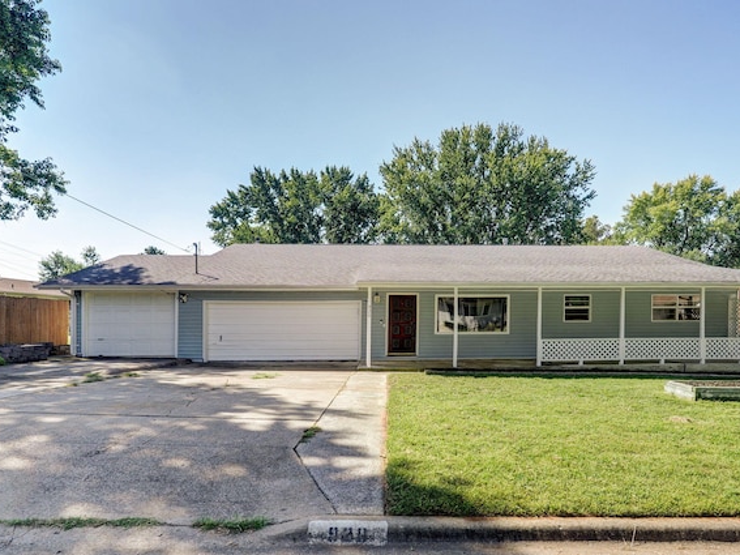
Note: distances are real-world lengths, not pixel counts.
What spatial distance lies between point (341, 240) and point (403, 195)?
21.1 feet

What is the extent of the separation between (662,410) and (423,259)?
9.04 metres

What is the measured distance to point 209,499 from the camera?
11.8ft

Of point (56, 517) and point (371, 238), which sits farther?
point (371, 238)

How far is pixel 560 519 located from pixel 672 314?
12.2 meters

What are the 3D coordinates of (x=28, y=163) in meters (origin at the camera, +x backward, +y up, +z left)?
(-16.36, 4.36, 13.07)

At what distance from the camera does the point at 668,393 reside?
8028 mm

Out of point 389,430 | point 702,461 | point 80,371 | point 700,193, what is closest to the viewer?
point 702,461

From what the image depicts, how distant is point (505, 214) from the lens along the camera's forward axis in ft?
92.9

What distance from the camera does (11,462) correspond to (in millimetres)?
4360

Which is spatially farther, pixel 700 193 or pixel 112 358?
pixel 700 193

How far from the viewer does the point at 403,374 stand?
419 inches

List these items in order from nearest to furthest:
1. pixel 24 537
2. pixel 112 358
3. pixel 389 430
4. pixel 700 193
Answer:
pixel 24 537 < pixel 389 430 < pixel 112 358 < pixel 700 193

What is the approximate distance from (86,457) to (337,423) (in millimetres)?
2885

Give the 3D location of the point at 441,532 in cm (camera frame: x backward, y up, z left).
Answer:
(-308, -188, -53)

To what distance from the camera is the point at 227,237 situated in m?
34.2

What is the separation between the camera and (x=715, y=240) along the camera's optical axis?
3165 cm

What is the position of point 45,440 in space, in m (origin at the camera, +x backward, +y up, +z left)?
(-5.02, -1.91, 3.81)

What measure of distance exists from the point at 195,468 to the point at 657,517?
4106 millimetres

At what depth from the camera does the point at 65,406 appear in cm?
673

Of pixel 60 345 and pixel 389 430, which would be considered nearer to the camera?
pixel 389 430

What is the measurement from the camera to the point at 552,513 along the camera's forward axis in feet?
10.6

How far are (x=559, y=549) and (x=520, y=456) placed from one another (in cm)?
142
